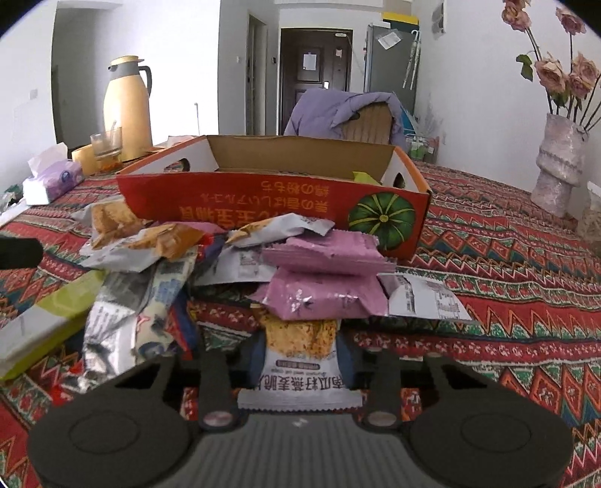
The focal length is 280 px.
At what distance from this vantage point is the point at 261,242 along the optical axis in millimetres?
200

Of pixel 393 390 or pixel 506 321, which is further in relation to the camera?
pixel 506 321

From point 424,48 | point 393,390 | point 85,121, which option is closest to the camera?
point 393,390

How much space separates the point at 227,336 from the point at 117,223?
0.468 feet

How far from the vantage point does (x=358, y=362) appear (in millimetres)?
94

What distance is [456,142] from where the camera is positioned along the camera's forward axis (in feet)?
4.514

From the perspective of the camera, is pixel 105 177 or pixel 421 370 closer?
pixel 421 370

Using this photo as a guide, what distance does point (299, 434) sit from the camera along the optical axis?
51mm

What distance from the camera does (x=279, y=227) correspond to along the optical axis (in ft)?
0.638

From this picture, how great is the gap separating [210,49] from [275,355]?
3057mm

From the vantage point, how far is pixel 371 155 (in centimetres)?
40.9

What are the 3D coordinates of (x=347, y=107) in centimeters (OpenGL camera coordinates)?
(20.1, 71.8, -106.0)

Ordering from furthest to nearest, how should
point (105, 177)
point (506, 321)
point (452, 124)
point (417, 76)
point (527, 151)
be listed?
point (417, 76) → point (452, 124) → point (527, 151) → point (105, 177) → point (506, 321)

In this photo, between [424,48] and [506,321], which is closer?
[506,321]

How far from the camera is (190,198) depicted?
0.255 metres

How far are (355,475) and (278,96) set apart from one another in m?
4.965

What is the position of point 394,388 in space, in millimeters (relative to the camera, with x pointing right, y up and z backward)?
(25, -32, -69)

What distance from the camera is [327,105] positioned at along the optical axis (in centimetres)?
108.6

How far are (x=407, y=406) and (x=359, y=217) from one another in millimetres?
161

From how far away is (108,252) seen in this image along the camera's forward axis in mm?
162

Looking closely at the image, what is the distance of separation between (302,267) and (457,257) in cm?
19.9

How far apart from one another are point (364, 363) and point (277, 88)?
4.899 metres

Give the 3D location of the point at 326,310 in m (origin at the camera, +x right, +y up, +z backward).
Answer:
(0.013, -0.021, -0.147)
